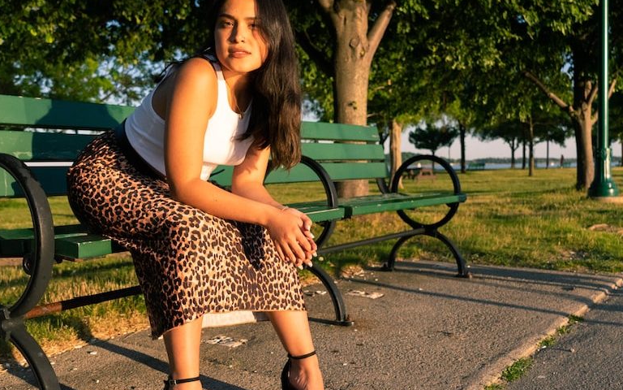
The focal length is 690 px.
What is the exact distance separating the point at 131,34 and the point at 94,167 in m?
8.61

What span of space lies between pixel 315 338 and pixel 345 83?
17.2ft

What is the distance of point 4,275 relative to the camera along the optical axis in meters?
5.88

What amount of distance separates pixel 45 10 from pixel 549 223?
6692mm

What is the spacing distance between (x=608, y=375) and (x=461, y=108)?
1583cm

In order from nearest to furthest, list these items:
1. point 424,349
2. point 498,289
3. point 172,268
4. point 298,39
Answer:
point 172,268, point 424,349, point 498,289, point 298,39

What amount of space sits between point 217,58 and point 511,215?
772 centimetres

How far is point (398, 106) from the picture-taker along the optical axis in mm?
18593

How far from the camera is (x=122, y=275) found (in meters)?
5.37

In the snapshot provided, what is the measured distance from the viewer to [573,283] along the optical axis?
15.2ft

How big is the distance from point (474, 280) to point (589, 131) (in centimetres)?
1235

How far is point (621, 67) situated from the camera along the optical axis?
14.2 m

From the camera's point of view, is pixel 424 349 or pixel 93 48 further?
pixel 93 48

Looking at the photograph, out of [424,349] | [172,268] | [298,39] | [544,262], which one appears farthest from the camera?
[298,39]

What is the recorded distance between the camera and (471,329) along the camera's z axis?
3487mm

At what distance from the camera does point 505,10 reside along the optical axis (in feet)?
33.1

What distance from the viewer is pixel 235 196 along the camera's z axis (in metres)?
2.25

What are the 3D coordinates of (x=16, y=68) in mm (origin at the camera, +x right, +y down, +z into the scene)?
(-8692, -3724, 20983)

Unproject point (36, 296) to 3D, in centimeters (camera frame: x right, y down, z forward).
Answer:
(-90, 33, 233)

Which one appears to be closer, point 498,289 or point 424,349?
point 424,349

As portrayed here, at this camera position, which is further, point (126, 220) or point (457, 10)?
point (457, 10)

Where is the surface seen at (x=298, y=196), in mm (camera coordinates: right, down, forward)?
(-347, 35, 19477)

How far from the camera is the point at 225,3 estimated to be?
2410 mm
